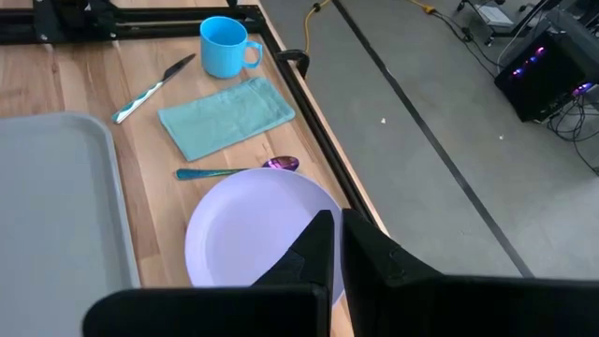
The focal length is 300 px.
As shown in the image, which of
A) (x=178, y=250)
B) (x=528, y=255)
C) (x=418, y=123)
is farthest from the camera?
(x=418, y=123)

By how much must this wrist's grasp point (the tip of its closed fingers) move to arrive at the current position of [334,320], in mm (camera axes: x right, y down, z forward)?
(33, 206, 343)

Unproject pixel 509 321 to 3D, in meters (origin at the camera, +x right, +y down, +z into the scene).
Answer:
(0.024, 0.018, 0.036)

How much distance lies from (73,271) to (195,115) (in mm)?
302

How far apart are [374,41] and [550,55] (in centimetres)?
124.9

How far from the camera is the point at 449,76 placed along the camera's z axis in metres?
2.412

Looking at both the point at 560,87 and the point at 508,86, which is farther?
the point at 508,86

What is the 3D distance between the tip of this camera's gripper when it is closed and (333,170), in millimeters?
477

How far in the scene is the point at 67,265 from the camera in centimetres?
39.3

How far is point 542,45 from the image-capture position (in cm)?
221.7

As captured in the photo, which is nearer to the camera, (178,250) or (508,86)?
(178,250)

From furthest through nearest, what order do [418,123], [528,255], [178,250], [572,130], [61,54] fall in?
[572,130] → [418,123] → [528,255] → [61,54] → [178,250]

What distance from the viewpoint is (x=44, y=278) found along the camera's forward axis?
380mm

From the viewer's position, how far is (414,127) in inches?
78.36

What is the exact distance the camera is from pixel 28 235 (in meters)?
0.398

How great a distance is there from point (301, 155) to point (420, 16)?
2822mm

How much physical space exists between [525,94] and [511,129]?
33.9 centimetres

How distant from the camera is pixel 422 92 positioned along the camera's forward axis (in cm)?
221.3

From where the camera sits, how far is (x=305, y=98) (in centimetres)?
64.6

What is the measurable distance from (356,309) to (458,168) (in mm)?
2062

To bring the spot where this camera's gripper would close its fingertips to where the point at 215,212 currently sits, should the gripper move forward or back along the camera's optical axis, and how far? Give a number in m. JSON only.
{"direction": "forward", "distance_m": 0.361}

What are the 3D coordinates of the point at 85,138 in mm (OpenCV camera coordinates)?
(-351, -50, 483)

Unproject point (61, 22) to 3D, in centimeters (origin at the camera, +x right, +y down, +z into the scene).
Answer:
(-44.8, -26.9, 55.4)

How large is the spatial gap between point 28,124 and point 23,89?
9.1cm

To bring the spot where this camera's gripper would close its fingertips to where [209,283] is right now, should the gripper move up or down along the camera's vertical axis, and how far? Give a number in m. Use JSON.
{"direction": "down", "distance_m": 0.137}

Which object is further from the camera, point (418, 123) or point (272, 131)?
point (418, 123)

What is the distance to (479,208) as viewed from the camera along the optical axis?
1788 mm
